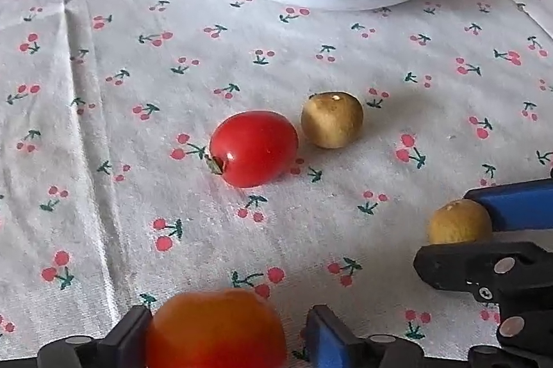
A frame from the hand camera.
1. 1 cm of clearance, enough for the small red tomato at (254, 147)?
No.
2. Say the depth of the cherry-print cloth.
20.6 cm.
3. Tell me the distance between the small red tomato at (254, 147) and the cherry-print cloth at (11, 182).
11.4 cm.
